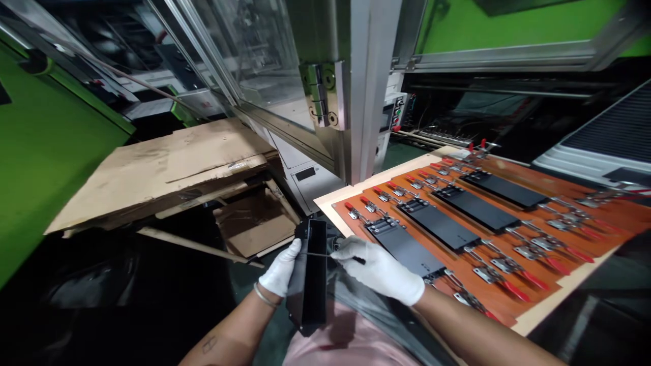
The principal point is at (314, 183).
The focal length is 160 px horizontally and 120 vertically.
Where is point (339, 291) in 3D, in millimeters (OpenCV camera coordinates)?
(66, 383, 430)

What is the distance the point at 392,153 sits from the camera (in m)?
1.895

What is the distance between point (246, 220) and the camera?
3.614 ft

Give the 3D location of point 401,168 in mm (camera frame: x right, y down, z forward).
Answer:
(397, -90, 733)

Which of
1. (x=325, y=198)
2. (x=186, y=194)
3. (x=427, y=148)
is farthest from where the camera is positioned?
(x=427, y=148)

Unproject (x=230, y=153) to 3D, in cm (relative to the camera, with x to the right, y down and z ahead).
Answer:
(-23.3, -11.1, 44.6)

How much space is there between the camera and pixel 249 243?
92.9cm

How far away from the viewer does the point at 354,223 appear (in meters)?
0.540

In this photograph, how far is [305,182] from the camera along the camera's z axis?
853 mm

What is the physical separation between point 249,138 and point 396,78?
679 millimetres

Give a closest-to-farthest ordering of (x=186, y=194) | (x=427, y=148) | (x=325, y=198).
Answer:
1. (x=186, y=194)
2. (x=325, y=198)
3. (x=427, y=148)

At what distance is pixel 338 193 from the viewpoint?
0.673 m

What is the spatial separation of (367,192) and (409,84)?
159.8 centimetres

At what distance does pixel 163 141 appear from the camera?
0.640 meters

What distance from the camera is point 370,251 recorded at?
24.4 cm

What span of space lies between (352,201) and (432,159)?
490 mm

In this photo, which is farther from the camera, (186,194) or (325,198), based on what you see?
(325,198)

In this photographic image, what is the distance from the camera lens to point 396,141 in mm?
1910

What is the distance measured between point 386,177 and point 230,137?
640 mm

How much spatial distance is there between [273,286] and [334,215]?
336 mm

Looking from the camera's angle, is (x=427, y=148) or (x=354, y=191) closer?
(x=354, y=191)

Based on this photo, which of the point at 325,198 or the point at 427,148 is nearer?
the point at 325,198

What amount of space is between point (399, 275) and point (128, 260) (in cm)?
165.5
